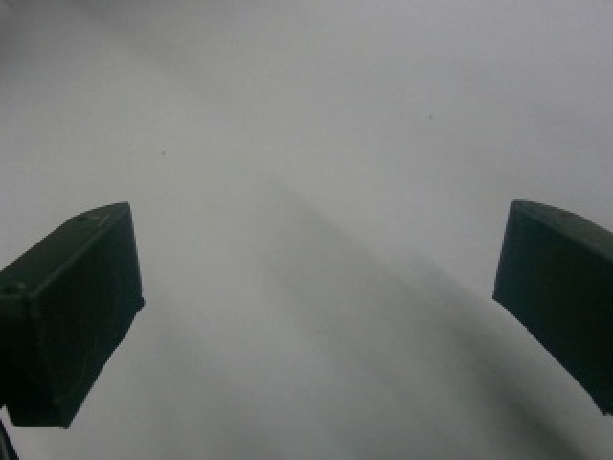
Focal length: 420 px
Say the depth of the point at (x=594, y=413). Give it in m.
0.103 metres
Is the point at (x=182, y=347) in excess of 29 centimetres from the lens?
no
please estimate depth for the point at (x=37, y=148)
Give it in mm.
205 millimetres
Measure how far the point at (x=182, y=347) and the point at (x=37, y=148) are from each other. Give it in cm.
14.3 centimetres
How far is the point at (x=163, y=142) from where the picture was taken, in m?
0.182 metres
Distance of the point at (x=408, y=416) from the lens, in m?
0.111 metres
